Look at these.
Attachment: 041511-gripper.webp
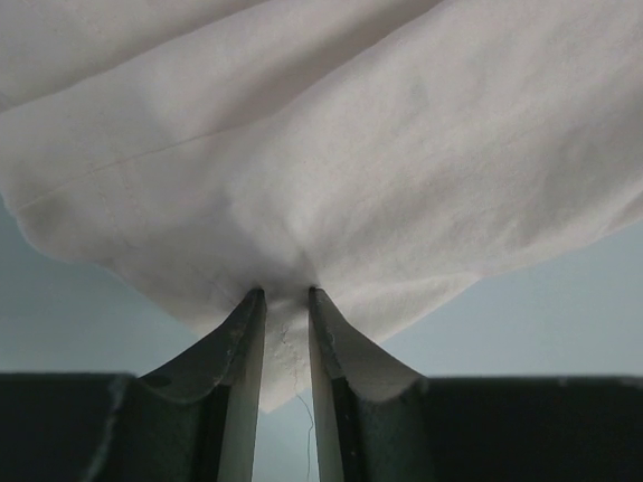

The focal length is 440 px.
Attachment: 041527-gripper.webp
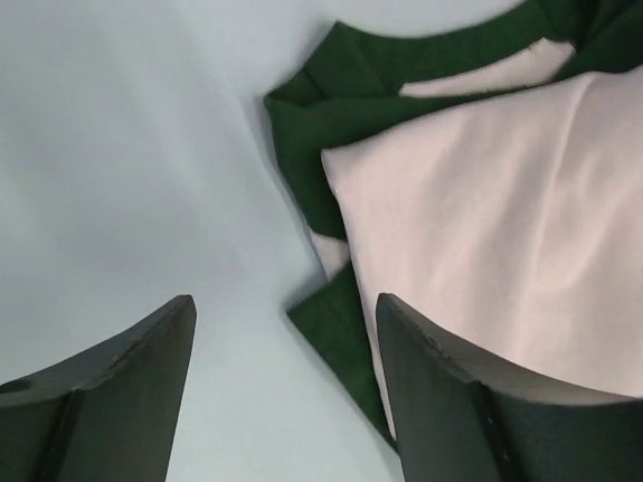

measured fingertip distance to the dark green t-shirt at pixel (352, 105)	0.122 meters.
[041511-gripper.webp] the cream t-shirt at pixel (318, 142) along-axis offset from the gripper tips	0.016 meters.
